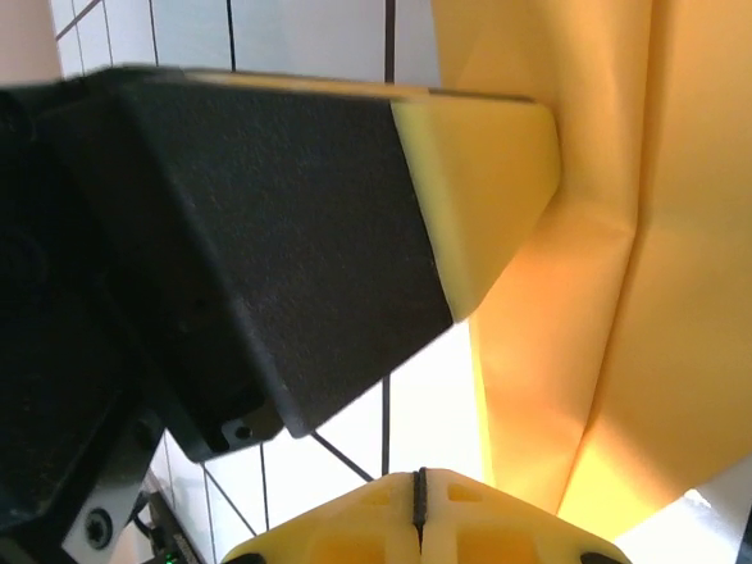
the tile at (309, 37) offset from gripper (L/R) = left: 34 mm
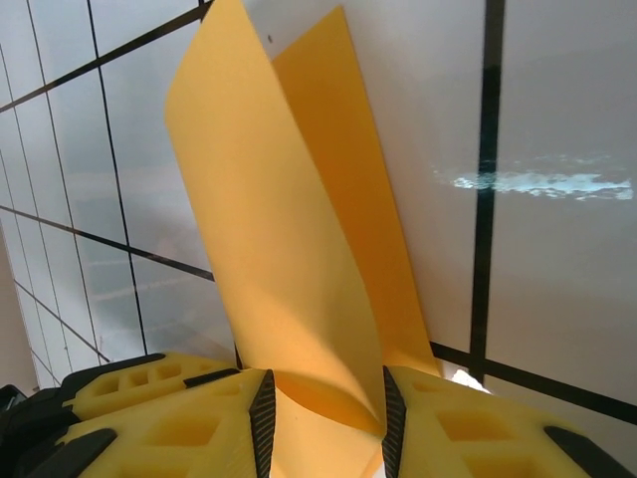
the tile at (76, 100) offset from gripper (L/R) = left: 148 mm
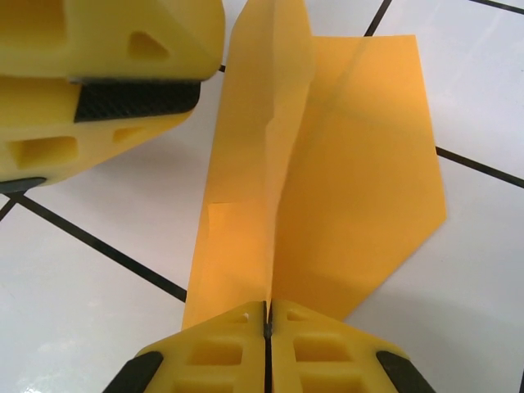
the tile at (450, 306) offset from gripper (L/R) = right: 64 mm
